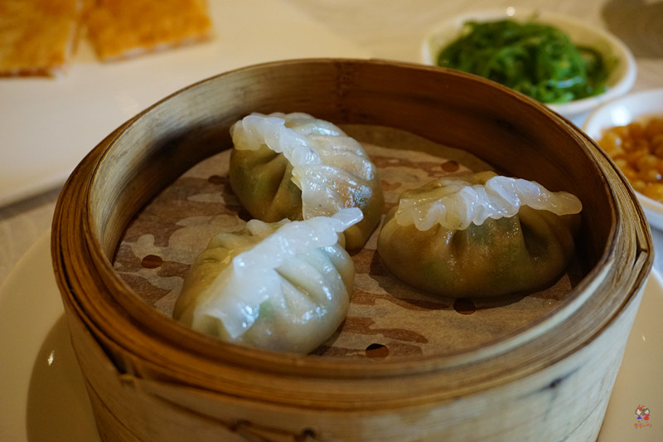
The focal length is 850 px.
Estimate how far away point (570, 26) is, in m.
0.396
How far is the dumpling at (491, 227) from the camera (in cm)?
25.5
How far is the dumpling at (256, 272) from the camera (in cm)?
23.4
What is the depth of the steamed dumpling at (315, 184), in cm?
27.7
